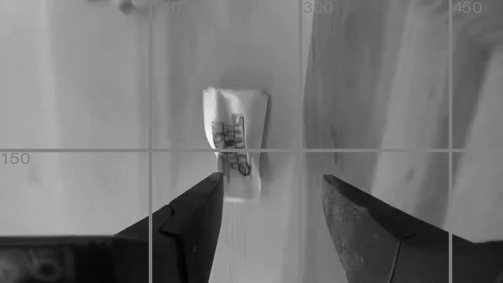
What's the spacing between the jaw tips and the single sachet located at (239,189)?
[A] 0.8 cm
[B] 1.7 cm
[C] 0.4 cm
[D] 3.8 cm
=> D
